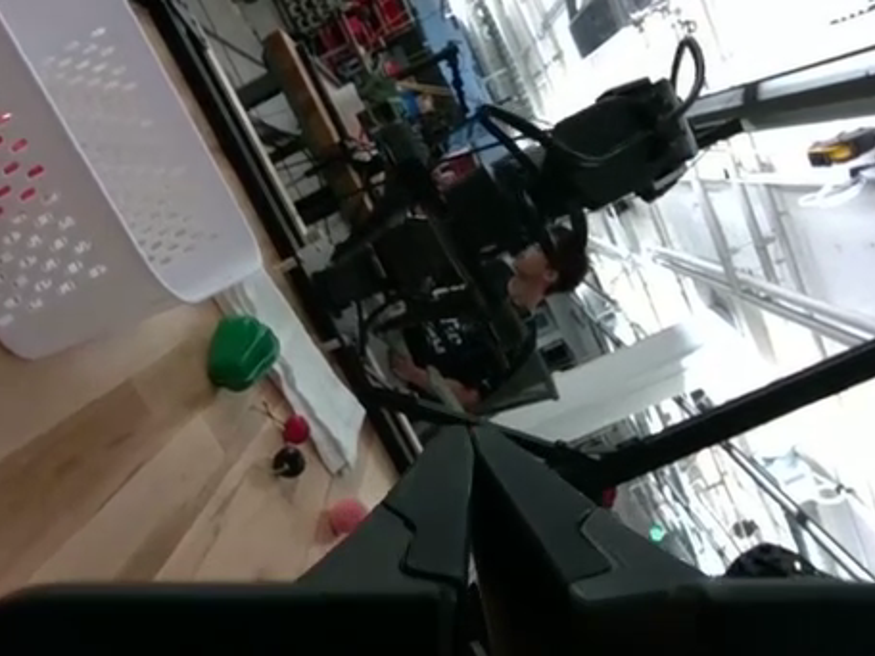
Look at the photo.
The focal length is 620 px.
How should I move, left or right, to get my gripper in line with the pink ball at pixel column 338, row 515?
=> Left.
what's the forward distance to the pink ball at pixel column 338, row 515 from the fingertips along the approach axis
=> 351mm.
